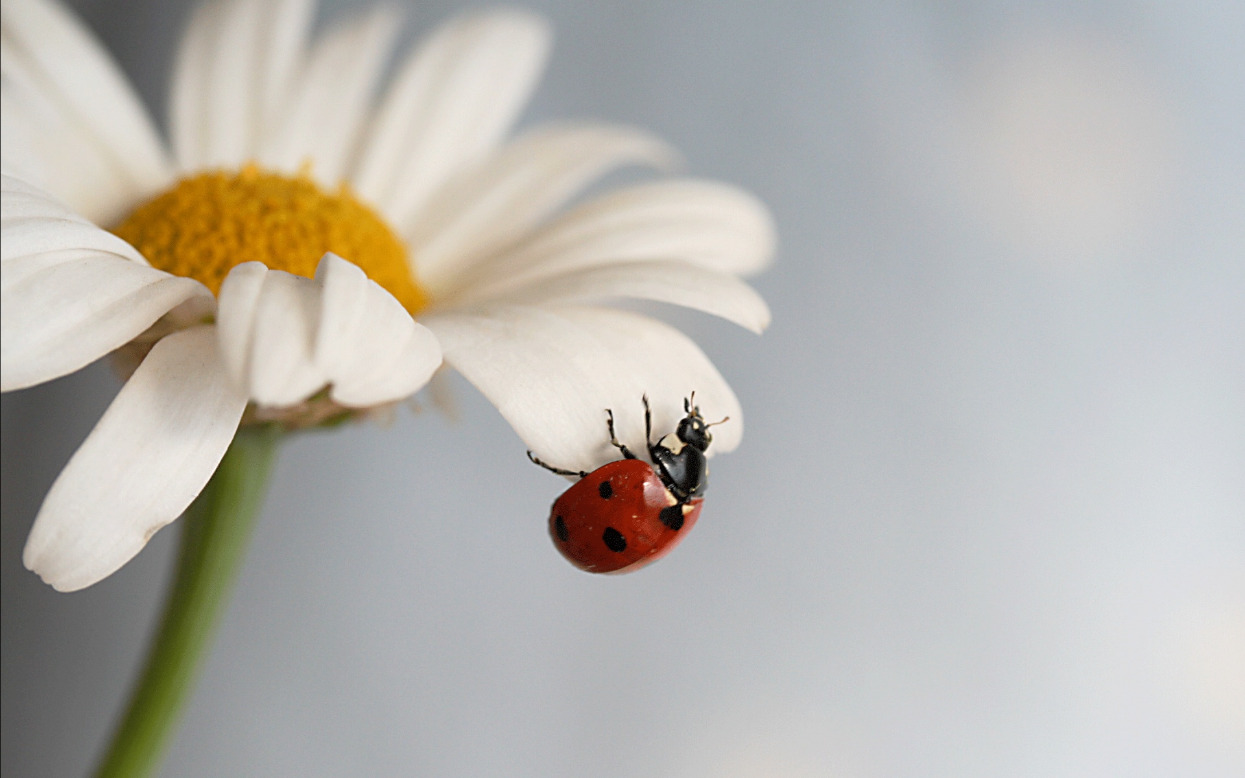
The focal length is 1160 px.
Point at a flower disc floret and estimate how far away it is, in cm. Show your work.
Position in the image: (265, 231)
Opposite edges: (128, 216), (403, 246)
Size in the image = √((403 − 128)² + (246 − 216)²) = 277 px
True size ≈ 1.2 cm
Depth = focal length × true size / size in the image = 1160 × 1.2 / 277 = 5.0 cm
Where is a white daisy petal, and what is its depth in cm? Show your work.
Position in the image: (638, 235)
Opposite edges: (443, 290), (767, 213)
Size in the image = √((767 − 443)² + (290 − 213)²) = 333 px
True size ≈ 1.6 cm
Depth = focal length × true size / size in the image = 1160 × 1.6 / 333 = 5.6 cm
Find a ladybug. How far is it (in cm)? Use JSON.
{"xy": [633, 499], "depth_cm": 4.3}
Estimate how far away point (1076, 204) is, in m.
0.069
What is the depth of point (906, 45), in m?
0.075
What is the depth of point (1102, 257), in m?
0.068
